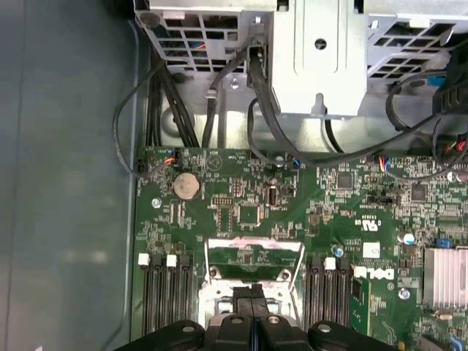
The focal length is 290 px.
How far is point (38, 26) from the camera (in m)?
0.114
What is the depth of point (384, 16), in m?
0.149
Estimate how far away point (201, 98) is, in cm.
24.7
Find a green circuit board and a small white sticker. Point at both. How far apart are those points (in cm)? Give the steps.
Green circuit board: at (348, 208), depth: about 22.5 cm
Small white sticker: at (371, 248), depth: about 22.4 cm
Gap in the image plane: about 3.6 cm
Depth gap = 22.5 - 22.4 = 0.1 cm
Total distance = sqrt(gap in the image plane^2 + depth gap^2) = sqrt(3.6^2 + 0.1^2) = 3.6 cm
